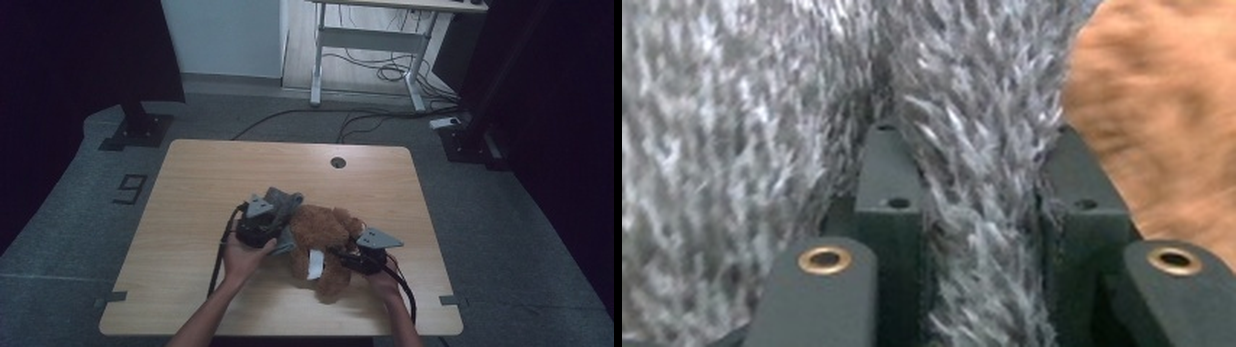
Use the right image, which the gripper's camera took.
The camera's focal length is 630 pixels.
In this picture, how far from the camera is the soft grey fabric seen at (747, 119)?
0.124m
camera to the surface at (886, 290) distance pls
0.085m
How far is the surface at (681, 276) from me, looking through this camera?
0.112m
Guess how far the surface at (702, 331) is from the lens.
0.111m
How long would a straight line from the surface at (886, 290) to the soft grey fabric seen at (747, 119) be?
0.056m
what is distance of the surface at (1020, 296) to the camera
0.086m
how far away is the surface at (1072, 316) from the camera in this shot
0.086m
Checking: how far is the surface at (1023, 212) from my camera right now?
0.091m
